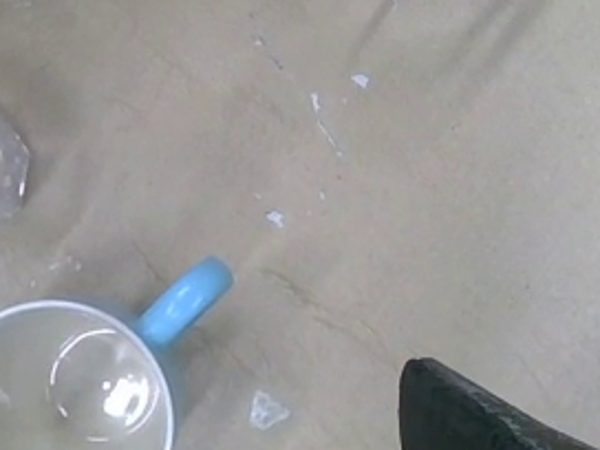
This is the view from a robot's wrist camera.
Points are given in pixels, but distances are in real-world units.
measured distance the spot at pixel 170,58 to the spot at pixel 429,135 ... 4.7 inches.
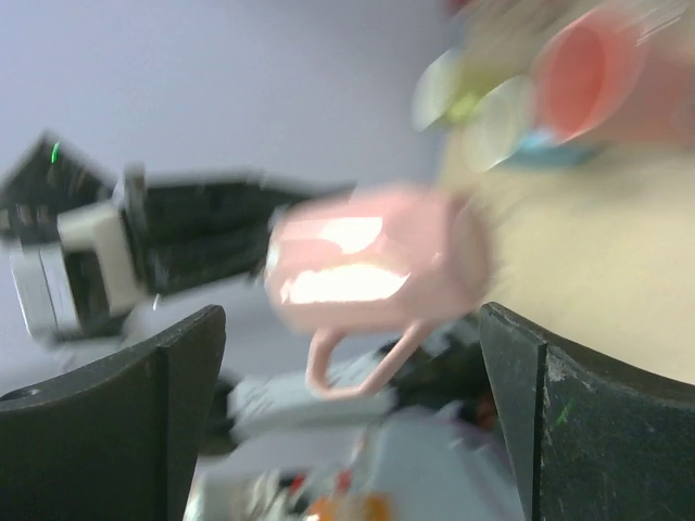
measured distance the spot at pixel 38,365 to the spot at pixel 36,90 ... 16.6 inches.
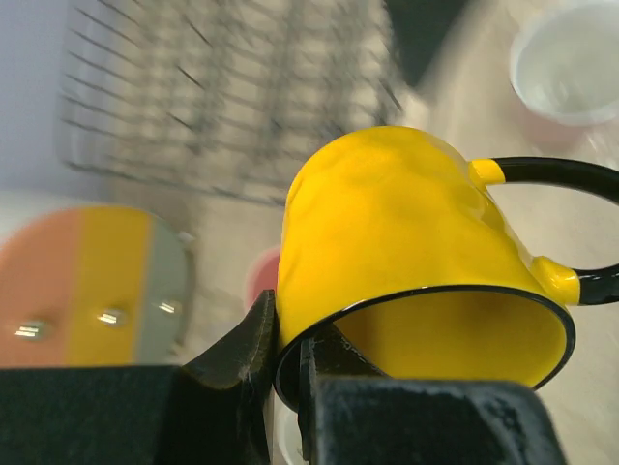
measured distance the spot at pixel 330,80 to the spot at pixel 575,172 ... 14.1 inches.
